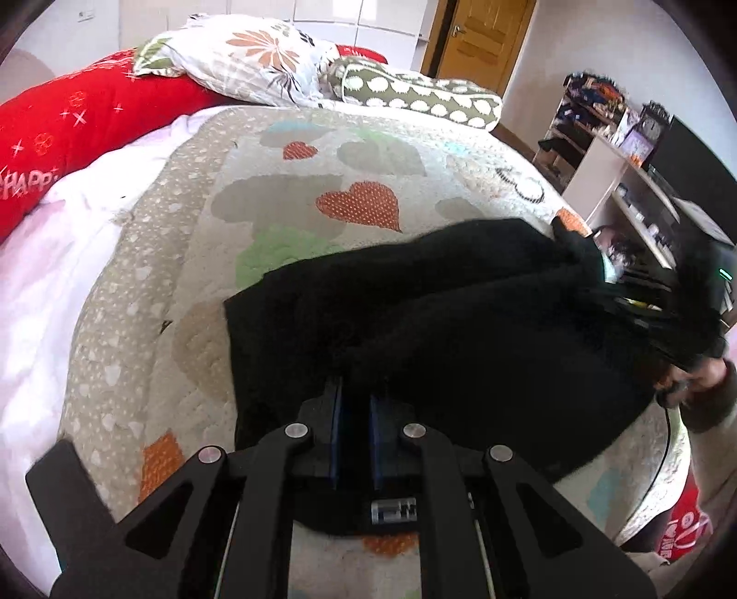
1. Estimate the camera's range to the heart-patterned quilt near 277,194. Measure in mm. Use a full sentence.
From where the picture was taken, the heart-patterned quilt near 277,194 is about 287 millimetres away.
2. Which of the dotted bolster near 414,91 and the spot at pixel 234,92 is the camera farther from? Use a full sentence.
Between the spot at pixel 234,92 and the dotted bolster near 414,91, the one that lies farther from the camera is the dotted bolster near 414,91.
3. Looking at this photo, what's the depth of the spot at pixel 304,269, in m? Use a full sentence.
From the viewpoint of this photo, the spot at pixel 304,269 is 0.203 metres away.
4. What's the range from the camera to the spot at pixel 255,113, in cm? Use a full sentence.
In camera coordinates, the spot at pixel 255,113 has a depth of 41.3 centimetres.
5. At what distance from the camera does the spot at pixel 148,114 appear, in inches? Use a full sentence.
The spot at pixel 148,114 lies at roughly 13.2 inches from the camera.
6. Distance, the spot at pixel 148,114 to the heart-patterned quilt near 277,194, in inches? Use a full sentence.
As the crow flies, the spot at pixel 148,114 to the heart-patterned quilt near 277,194 is 15.2 inches.
